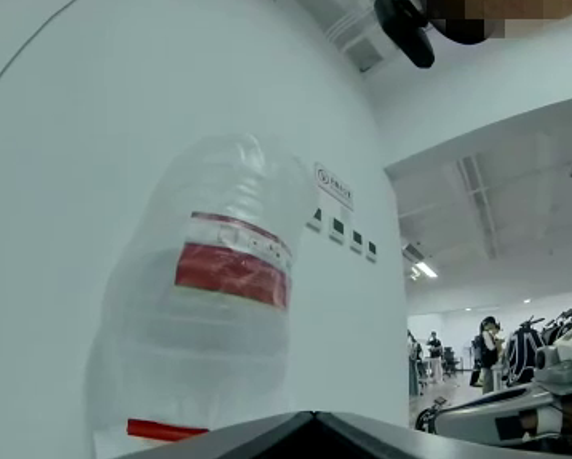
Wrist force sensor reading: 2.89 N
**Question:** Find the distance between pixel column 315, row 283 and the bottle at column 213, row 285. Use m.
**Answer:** That's roughly 0.547 m.

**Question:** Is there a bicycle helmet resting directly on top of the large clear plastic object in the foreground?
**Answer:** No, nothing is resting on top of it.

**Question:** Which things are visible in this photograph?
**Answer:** A plastic bottle, wall switches, a sign, people, ceiling lights and robotic equipment

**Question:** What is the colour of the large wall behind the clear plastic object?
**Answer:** White

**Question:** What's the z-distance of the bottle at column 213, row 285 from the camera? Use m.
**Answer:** Approximately 0.277 m.

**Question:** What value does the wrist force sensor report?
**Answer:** The wrist force sensor reports 2.89 N.

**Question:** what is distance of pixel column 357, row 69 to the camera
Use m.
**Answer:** Maybe 2.075 m.

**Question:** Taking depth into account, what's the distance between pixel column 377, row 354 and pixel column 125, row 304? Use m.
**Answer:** About 0.987 m.

